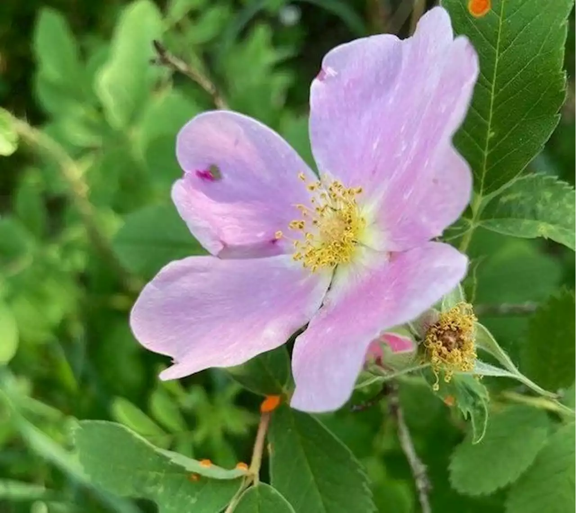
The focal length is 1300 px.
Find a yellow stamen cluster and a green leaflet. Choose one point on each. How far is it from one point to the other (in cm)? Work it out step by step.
Yellow stamen cluster: at (327, 226), depth: about 18.1 cm
Green leaflet: at (499, 451), depth: about 18.2 cm
Gap across the image: about 4.0 cm
Depth gap = 18.2 - 18.1 = 0.1 cm
Distance = sqrt(gap across the image^2 + depth gap^2) = sqrt(4.0^2 + 0.1^2) = 4.0 cm
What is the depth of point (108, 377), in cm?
26.7
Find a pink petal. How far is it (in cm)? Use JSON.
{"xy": [398, 125], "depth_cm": 16.4}
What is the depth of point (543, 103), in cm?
16.5
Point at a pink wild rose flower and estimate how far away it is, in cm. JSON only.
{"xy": [323, 220], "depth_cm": 18.1}
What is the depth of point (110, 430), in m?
0.178
